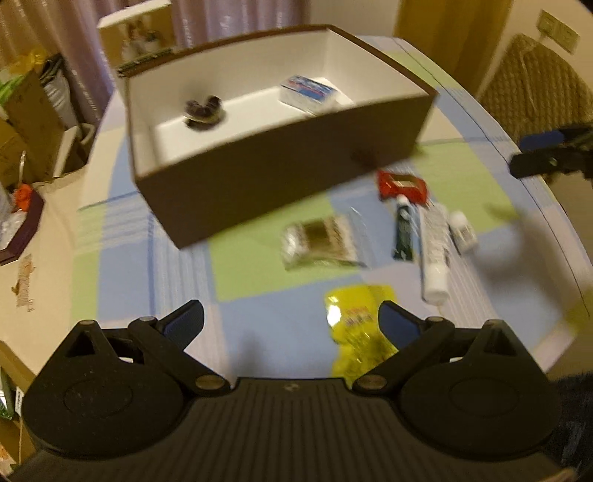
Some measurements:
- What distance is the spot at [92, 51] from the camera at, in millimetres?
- Looks like 917mm.
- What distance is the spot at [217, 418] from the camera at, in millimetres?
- Looks like 47mm.
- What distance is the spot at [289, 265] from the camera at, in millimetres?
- Looks like 280mm.
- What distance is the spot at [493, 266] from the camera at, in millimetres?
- Looks like 279mm.
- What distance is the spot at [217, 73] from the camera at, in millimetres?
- Looks like 367mm.
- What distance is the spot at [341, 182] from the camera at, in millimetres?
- Looks like 335mm.
